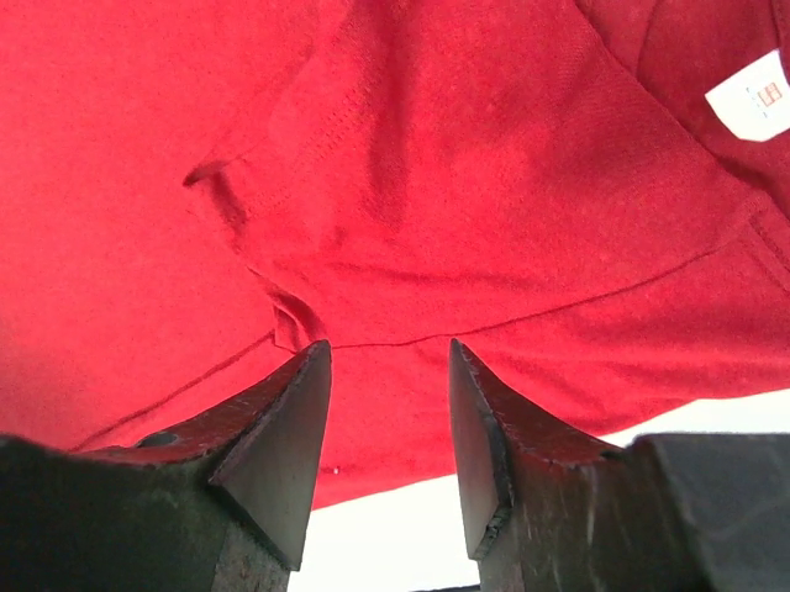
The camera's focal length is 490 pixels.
From the camera's view, is the gripper positioned to the right of the red cloth at pixel (500, 178)? Return JSON.

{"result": false}

If the robot picked up the red cloth at pixel (500, 178), which horizontal direction would it need to carry it to reach the white label at pixel (749, 101)? Return JSON.

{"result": "right"}

After the gripper moves 3 cm in its pointing direction, are the fingertips short of the point level with the white label at pixel (749, 101)? Return JSON.

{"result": true}

